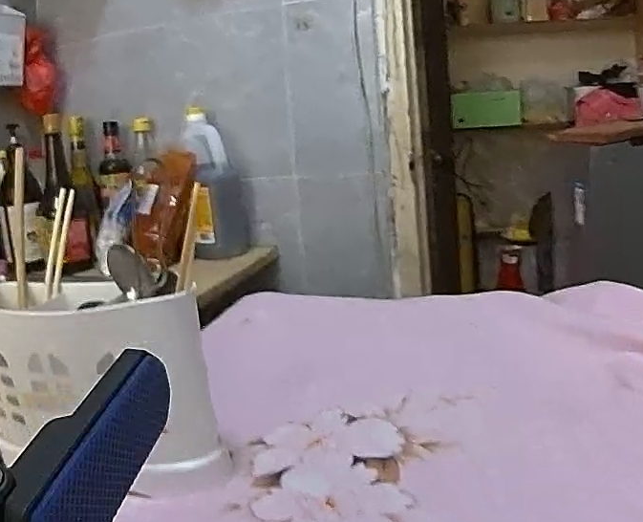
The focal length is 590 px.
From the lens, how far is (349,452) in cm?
38.0

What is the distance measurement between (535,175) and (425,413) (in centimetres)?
189.6

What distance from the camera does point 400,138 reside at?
3.078 ft

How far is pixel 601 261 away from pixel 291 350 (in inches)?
36.63

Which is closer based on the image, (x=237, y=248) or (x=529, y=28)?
(x=237, y=248)

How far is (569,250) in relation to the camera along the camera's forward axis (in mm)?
1444

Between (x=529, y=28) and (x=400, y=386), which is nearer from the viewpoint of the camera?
(x=400, y=386)

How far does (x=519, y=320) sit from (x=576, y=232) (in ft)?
3.01

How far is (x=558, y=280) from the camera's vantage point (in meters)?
1.62

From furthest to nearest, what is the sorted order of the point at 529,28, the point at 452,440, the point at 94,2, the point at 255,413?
the point at 529,28, the point at 94,2, the point at 255,413, the point at 452,440

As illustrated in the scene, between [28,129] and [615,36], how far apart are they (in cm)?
199.0

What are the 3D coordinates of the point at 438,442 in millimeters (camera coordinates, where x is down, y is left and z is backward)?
(124, -75, -381)

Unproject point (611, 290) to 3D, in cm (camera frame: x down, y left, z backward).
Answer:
(3.6, -29.0, -54.3)

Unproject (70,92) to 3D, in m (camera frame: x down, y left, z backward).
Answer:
(-0.327, 0.528, -1.101)

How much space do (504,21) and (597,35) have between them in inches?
14.58

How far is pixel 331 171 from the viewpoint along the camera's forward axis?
3.209 ft

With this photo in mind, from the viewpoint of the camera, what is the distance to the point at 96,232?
3.272ft

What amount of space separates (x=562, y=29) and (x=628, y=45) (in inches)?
10.58

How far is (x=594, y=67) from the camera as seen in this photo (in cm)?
195.2

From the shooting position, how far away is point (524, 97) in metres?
2.00

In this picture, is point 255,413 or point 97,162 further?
point 97,162

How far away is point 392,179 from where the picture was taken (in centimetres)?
95.6

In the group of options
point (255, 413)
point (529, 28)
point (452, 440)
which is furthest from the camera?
point (529, 28)
